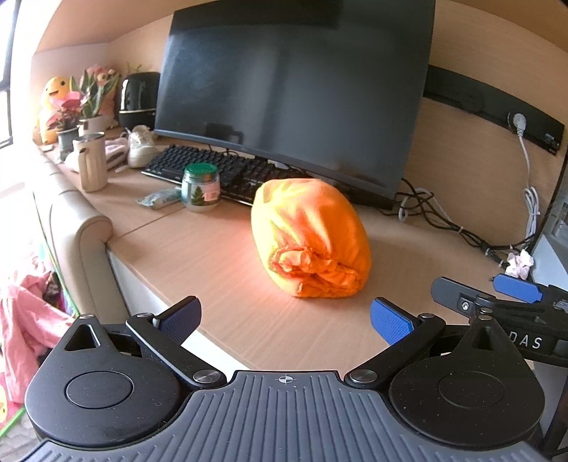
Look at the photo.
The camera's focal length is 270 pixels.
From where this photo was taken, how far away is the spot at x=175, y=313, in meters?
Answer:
Maybe 0.11 meters.
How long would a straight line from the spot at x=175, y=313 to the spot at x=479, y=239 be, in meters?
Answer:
Just about 0.66 meters.
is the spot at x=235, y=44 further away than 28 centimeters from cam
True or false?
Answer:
true
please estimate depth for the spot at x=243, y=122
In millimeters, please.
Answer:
Its depth is about 546 millimeters.
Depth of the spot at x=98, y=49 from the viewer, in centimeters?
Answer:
Close to 95 centimeters.
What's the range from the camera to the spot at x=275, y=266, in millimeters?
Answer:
328 millimeters or so.
